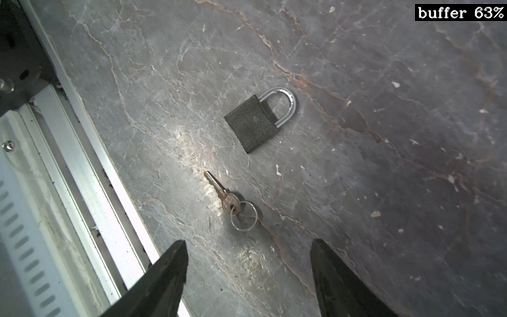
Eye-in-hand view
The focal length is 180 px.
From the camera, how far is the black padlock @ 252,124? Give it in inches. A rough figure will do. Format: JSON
{"value_in": 5}
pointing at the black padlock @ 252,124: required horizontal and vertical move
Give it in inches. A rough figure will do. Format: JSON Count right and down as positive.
{"right_in": 0, "down_in": -2}
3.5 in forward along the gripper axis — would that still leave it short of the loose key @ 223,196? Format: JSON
{"value": false}
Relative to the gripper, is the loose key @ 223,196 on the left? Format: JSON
{"value": true}
